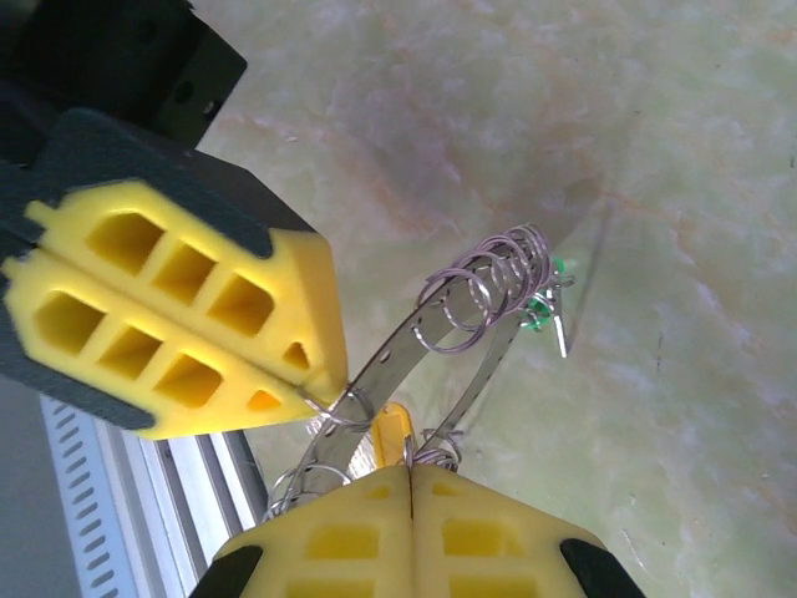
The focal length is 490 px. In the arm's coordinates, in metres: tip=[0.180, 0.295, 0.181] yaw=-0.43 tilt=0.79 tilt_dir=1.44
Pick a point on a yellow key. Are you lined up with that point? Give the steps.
Yellow key: pixel (391, 434)
Going straight down, the gripper lands at: (508, 468)
Offset right in the image: about -0.060 m
Offset up in the image: about 0.019 m
Image right, in the arm's axes = (cos(yaw), sin(yaw)) = (cos(-0.43), sin(-0.43)) = (0.909, -0.417)
Image up, in the arm's axes = (-sin(yaw), cos(yaw)) = (0.417, 0.909)
Move = offset right * image right + offset up * image up = -0.060 * (0.909, -0.417) + 0.019 * (0.417, 0.909) = (-0.047, 0.042) m
Target = tip + move = (0.180, 0.295) + (-0.047, 0.042) = (0.133, 0.337) m
Distance to move = sqrt((-0.047)^2 + 0.042^2) = 0.063 m
Lined up (within 0.02 m)? 0.063 >= 0.02, so no
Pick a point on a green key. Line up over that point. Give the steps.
Green key: pixel (544, 314)
Going straight down, the gripper lands at: (508, 468)
Offset right in the image: about 0.026 m
Offset up in the image: about 0.075 m
Image right, in the arm's axes = (cos(yaw), sin(yaw)) = (cos(-0.43), sin(-0.43)) = (0.909, -0.417)
Image up, in the arm's axes = (-sin(yaw), cos(yaw)) = (0.417, 0.909)
Move = offset right * image right + offset up * image up = 0.026 * (0.909, -0.417) + 0.075 * (0.417, 0.909) = (0.055, 0.057) m
Target = tip + move = (0.180, 0.295) + (0.055, 0.057) = (0.235, 0.352) m
Distance to move = sqrt(0.055^2 + 0.057^2) = 0.079 m
Lined up already (within 0.02 m)? 0.079 >= 0.02, so no
